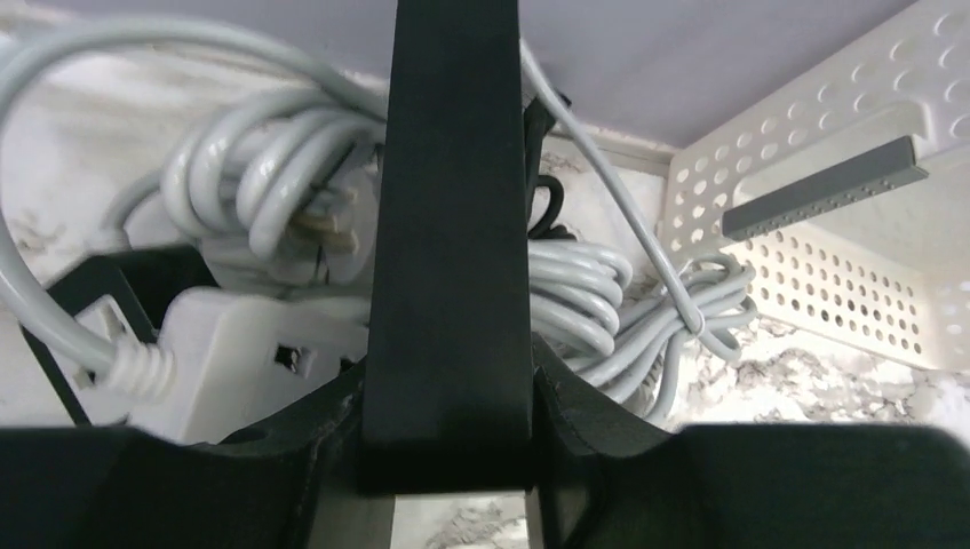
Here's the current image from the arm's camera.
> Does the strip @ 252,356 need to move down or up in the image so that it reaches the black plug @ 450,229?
up
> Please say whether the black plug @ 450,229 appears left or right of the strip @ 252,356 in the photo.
right
